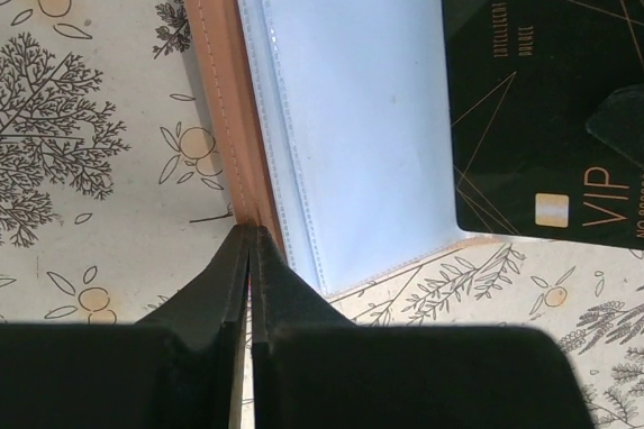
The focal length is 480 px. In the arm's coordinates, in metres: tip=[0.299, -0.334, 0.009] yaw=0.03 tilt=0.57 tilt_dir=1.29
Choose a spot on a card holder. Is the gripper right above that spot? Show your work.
Card holder: at (341, 15)
Going straight down, the gripper lands at: (248, 228)
Offset right in the picture: about 0.024 m
Offset up in the picture: about 0.065 m
Picture right, in the arm's axes = (cos(yaw), sin(yaw)) = (cos(0.03), sin(0.03)) = (1.000, 0.030)
Picture up, in the arm's axes = (-sin(yaw), cos(yaw)) = (-0.030, 1.000)
Move = offset right * picture right + offset up * picture up = 0.024 * (1.000, 0.030) + 0.065 * (-0.030, 1.000) = (0.022, 0.066) m
Goal = tip + move = (0.299, -0.334) + (0.022, 0.066) = (0.321, -0.268) m
Distance to move = sqrt(0.022^2 + 0.066^2) = 0.070 m
Lined up (within 0.02 m)? 0.070 >= 0.02, so no
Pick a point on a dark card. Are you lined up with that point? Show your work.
Dark card: at (569, 9)
Going straight down, the gripper lands at: (248, 228)
Offset right in the picture: about 0.079 m
Offset up in the picture: about 0.067 m
Picture right, in the arm's axes = (cos(yaw), sin(yaw)) = (cos(0.03), sin(0.03)) = (1.000, 0.030)
Picture up, in the arm's axes = (-sin(yaw), cos(yaw)) = (-0.030, 1.000)
Move = offset right * picture right + offset up * picture up = 0.079 * (1.000, 0.030) + 0.067 * (-0.030, 1.000) = (0.077, 0.069) m
Goal = tip + move = (0.299, -0.334) + (0.077, 0.069) = (0.376, -0.265) m
Distance to move = sqrt(0.077^2 + 0.069^2) = 0.103 m
Lined up (within 0.02 m)? 0.103 >= 0.02, so no
